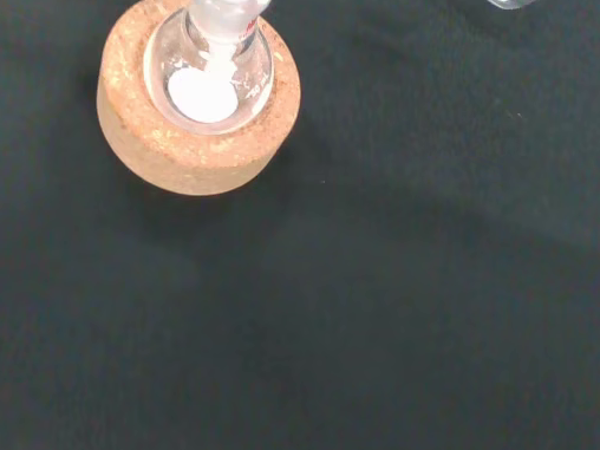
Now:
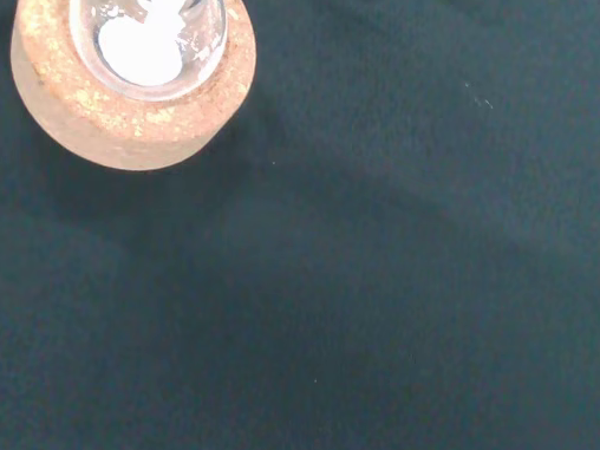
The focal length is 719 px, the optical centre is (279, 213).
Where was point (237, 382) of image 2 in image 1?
[303, 373]
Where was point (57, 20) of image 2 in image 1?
[133, 74]
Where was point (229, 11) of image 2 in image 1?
[275, 54]
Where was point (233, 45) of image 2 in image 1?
[280, 82]
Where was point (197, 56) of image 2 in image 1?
[250, 93]
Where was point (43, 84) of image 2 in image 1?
[125, 127]
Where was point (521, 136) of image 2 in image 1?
[554, 143]
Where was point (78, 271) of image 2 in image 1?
[161, 282]
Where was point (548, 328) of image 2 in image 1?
[593, 319]
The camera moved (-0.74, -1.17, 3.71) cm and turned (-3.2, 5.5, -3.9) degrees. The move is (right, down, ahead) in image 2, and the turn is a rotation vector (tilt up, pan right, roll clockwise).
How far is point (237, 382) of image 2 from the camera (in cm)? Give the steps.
In image 1: (303, 373)
Lens distortion: small
Without the rotation = (303, 373) rotated by (3.2, -5.5, 3.9) degrees = (225, 331)
Disparity in y = 331 - 382 = -51 px
Pixels from centre = 331 - 213 = 118 px
Depth = (focal length · move down - pixels from centre · move ahead) / disparity = (719 · (-1.17) - 118 · 3.71) / (-51) = (-841.23 - 437.78) / (-51) = -1279.01 / (-51) = 25.1 cm
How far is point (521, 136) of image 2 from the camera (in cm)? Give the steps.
In image 1: (554, 143)
Lens distortion: small
Without the rotation = (554, 143) rotated by (3.2, -5.5, 3.9) degrees = (484, 121)
Disparity in x = 484 - 521 = -37 px
Pixels from centre = 484 - 279 = 205 px
Depth = (focal length · move right - pixels from centre · move ahead) / disparity = (719 · (-0.74) - 205 · 3.71) / (-37) = (-532.06 - 760.55) / (-37) = -1292.61 / (-37) = 34.9 cm
